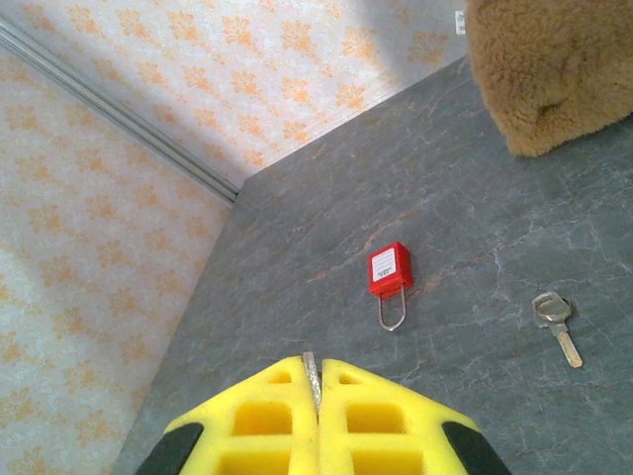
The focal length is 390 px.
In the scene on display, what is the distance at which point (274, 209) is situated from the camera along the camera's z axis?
68.9 centimetres

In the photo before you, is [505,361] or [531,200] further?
[531,200]

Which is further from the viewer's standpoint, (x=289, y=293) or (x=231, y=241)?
(x=231, y=241)

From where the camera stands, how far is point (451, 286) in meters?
0.334

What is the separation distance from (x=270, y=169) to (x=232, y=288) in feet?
0.949

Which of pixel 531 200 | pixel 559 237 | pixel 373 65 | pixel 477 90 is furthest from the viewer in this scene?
pixel 373 65

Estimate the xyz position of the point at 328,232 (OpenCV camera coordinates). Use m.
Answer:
(0.011, -0.003, 0.520)

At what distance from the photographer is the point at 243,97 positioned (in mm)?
694

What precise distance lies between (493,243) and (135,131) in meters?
0.753

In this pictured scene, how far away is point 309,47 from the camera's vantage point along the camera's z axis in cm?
57.4

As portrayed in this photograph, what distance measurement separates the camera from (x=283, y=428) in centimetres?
7.3

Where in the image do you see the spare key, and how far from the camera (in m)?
(556, 315), 0.256 m

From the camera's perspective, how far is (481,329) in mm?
294

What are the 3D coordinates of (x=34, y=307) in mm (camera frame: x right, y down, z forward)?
(-481, 122, 642)

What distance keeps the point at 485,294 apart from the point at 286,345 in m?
0.241

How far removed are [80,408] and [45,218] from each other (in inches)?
13.26

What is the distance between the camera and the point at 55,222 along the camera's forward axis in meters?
0.689

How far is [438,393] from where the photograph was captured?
11.44 inches
